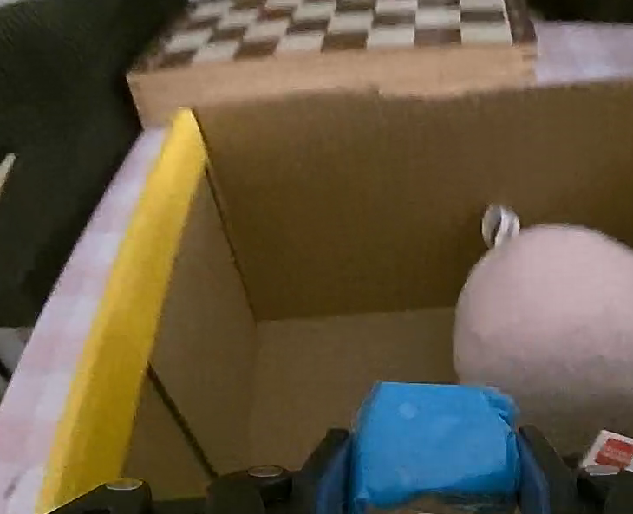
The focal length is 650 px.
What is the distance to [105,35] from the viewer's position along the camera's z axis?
0.492m

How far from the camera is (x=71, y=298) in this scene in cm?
34.6

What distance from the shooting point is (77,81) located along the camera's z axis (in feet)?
1.515

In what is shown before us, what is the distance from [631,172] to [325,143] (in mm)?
119

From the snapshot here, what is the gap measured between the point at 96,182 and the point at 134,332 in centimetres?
28.3

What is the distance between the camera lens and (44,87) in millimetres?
470

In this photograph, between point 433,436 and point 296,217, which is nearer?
point 433,436

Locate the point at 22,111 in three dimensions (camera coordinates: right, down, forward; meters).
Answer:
(-0.233, -0.113, 0.462)

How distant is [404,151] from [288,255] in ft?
0.228

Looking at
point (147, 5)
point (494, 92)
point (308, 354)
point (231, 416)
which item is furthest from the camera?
point (147, 5)

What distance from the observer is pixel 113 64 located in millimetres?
464

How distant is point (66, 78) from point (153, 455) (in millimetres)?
387

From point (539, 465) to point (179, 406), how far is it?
0.120 metres

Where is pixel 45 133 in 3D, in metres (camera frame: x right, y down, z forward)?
(-0.201, -0.090, 0.440)

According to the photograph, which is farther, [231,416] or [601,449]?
[231,416]

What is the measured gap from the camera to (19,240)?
37.7 centimetres

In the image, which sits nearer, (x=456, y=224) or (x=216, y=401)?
(x=216, y=401)

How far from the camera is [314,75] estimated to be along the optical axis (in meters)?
0.416

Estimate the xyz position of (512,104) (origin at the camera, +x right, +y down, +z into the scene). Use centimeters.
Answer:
(6.8, -5.5, 21.7)

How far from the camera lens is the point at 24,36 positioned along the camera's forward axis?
53.0cm

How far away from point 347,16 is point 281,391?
0.959 feet

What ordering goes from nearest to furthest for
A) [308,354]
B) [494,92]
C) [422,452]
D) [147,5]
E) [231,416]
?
[422,452]
[494,92]
[231,416]
[308,354]
[147,5]

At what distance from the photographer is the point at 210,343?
0.753 ft
